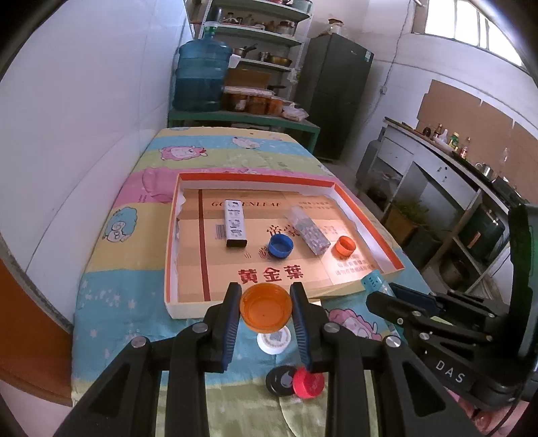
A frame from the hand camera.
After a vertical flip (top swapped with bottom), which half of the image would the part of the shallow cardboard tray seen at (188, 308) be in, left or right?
left
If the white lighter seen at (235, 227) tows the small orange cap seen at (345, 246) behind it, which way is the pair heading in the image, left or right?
left
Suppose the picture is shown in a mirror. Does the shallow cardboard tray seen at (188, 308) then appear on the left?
no
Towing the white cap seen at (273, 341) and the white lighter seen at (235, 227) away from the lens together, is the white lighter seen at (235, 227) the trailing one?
no
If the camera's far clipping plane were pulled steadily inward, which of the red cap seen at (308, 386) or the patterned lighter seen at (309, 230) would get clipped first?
the patterned lighter
